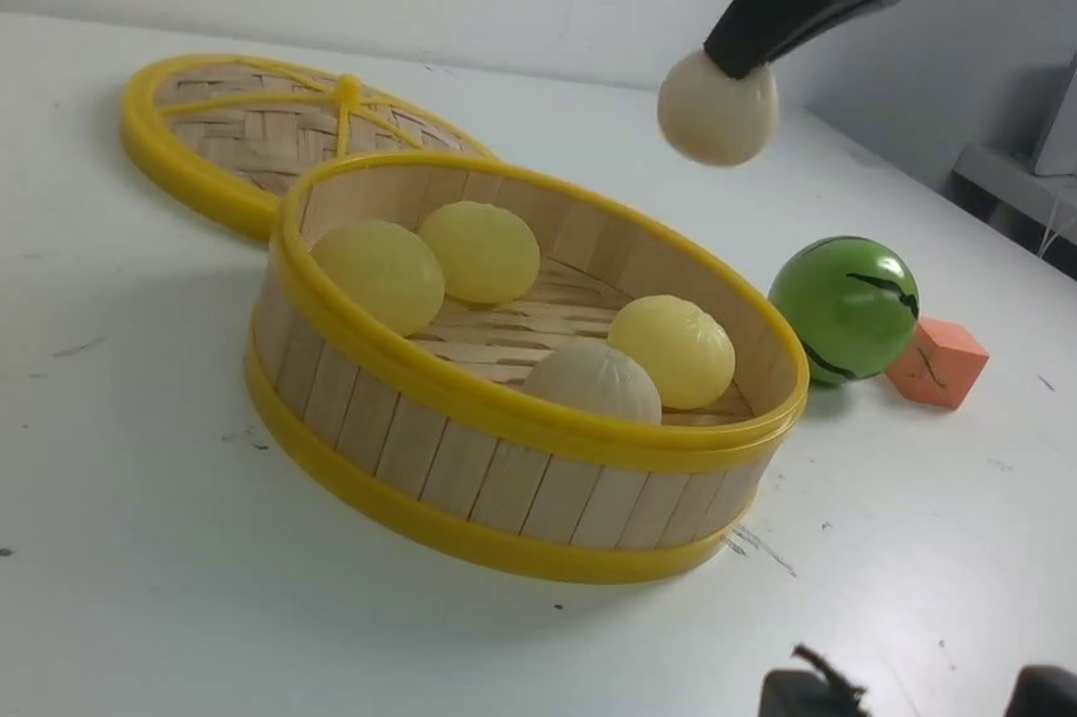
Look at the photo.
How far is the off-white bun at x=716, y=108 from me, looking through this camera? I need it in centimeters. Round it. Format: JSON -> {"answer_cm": 49}
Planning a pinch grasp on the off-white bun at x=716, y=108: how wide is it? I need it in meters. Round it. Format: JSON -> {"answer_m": 0.05}
